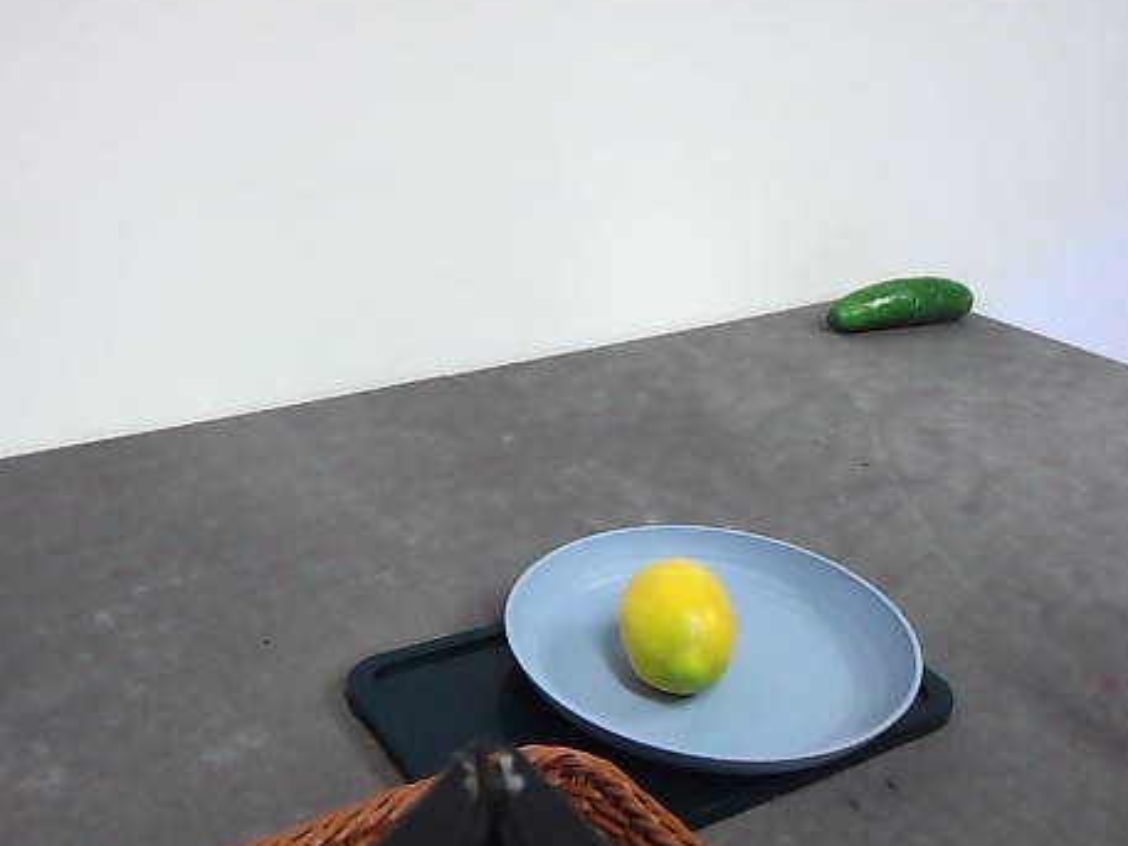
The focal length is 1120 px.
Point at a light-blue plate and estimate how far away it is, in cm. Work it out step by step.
Pixel: (823, 677)
Opposite edges: (510, 598), (912, 698)
Span in pixels = √((912 - 510)² + (698 - 598)²) = 414 px
True span ≈ 20.2 cm
Distance = focal length · true span / span in pixels = 1120 · 20.2 / 414 = 54.6 cm
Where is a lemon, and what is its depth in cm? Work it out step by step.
Pixel: (680, 617)
Opposite edges: (678, 558), (678, 694)
Span in pixels = 694 - 558 = 136 px
True span ≈ 6.5 cm
Distance = focal length · true span / span in pixels = 1120 · 6.5 / 136 = 53.5 cm
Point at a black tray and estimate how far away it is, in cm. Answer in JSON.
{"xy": [433, 696], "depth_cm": 54.4}
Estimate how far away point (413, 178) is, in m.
0.823
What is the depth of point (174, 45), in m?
0.702
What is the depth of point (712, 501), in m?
0.745
